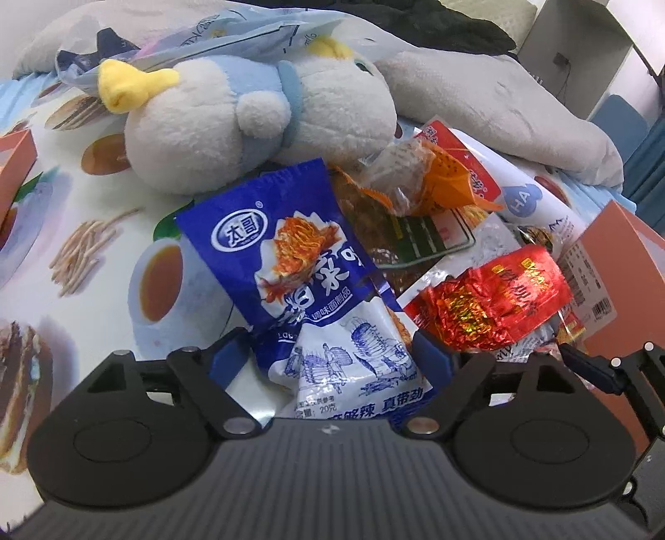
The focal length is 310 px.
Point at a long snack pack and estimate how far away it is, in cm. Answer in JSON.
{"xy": [275, 239], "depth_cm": 13.6}
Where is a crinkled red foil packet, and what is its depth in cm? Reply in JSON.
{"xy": [497, 302], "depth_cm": 16.6}
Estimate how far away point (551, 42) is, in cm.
124.0
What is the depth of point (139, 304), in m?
0.156
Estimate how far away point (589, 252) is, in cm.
22.8
